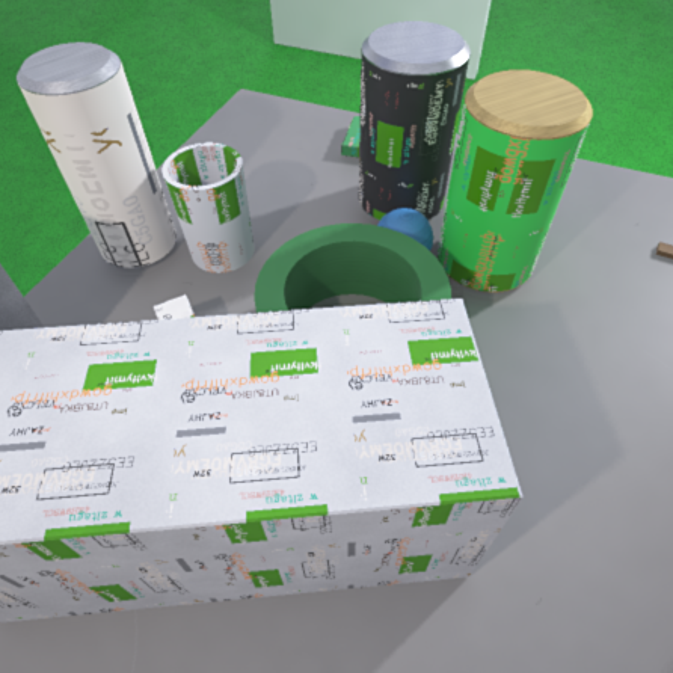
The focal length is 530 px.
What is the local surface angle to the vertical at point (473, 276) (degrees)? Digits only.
0
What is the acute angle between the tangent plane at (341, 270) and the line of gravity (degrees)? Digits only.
0
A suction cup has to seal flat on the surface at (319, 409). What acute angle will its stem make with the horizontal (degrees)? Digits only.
90
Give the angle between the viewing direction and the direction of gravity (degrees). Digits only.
37
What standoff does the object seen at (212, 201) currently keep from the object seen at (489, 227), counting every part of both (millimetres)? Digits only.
128
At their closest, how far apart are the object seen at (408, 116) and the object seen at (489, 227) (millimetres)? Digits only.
19
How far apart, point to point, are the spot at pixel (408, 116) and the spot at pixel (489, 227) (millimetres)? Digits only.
85
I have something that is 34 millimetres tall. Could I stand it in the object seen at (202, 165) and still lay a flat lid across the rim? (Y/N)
Y.
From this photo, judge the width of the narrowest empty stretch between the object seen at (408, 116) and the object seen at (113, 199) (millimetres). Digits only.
138
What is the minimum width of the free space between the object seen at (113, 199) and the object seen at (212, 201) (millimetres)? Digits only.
10
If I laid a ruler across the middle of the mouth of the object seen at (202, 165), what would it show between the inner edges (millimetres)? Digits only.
42
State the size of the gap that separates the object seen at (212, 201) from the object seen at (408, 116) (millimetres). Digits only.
84
